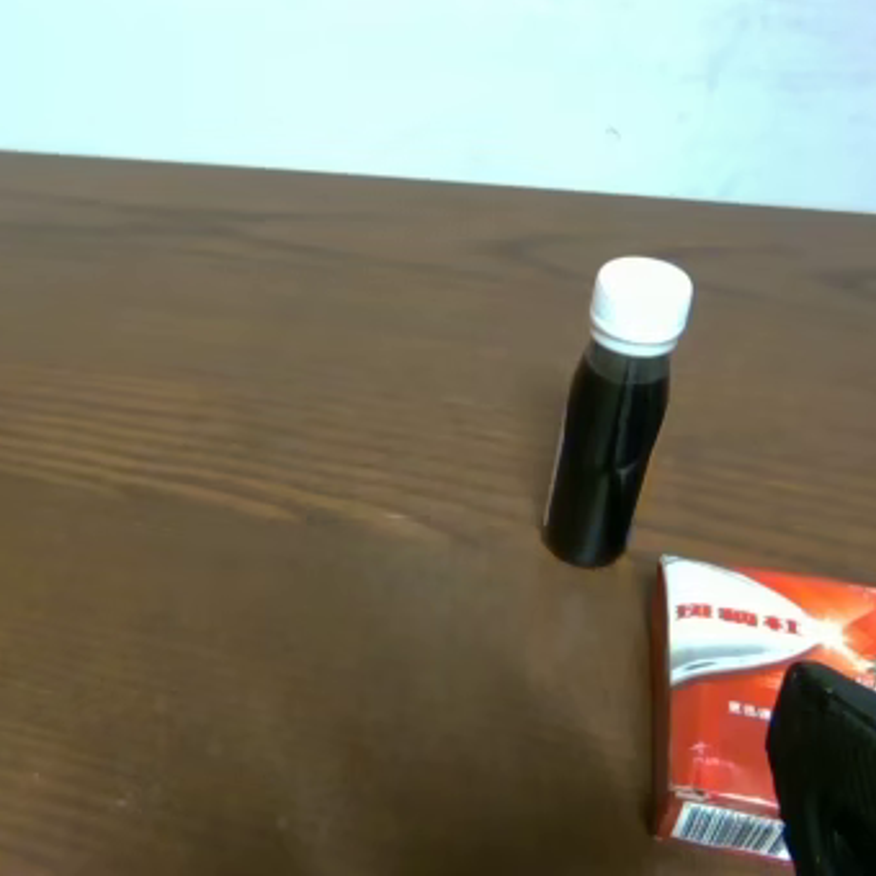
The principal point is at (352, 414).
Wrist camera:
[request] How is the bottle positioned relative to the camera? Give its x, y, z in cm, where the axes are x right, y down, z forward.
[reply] (8.7, -3.8, 25.3)
